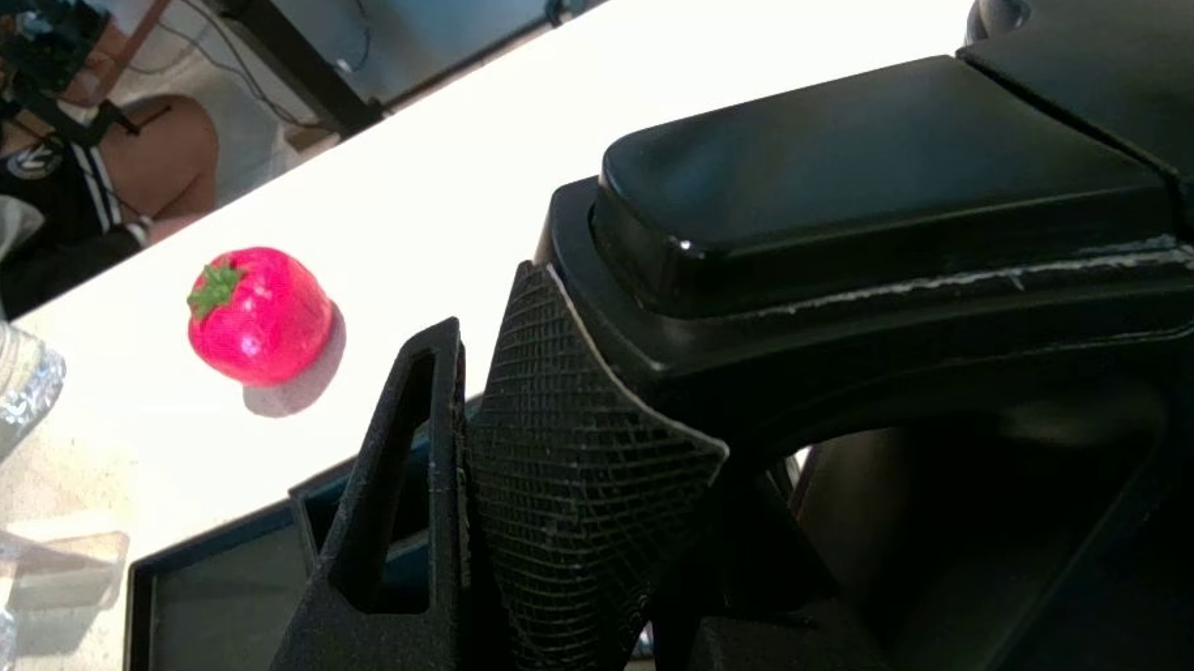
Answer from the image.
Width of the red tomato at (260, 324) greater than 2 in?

Yes

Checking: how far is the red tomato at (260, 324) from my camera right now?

44.4 cm

